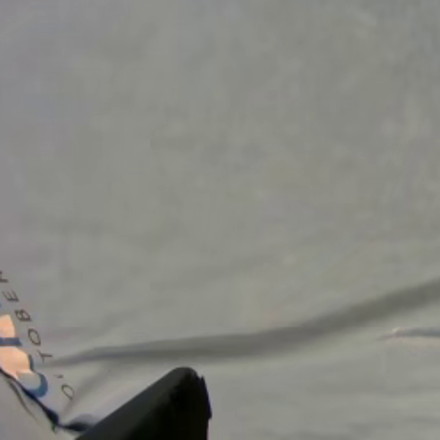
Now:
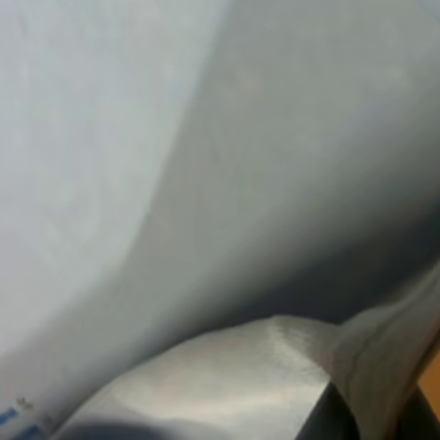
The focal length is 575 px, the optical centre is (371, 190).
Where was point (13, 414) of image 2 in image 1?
out of view
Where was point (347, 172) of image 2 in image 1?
out of view
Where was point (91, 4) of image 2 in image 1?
[307, 1]
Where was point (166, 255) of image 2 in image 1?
[240, 219]
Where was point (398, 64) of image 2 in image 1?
out of view
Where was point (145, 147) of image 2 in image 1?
[280, 129]
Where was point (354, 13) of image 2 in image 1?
out of view
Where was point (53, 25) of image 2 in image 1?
out of view
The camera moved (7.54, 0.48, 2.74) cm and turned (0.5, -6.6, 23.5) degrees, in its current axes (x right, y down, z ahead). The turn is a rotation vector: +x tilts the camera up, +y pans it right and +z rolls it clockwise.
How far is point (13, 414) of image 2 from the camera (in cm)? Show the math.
Same point in image 1: out of view, so can't triangulate
Depth by eye ≈ 42.1 cm
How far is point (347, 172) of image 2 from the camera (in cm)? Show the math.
Same point in image 1: out of view, so can't triangulate
Depth by eye ≈ 21.7 cm
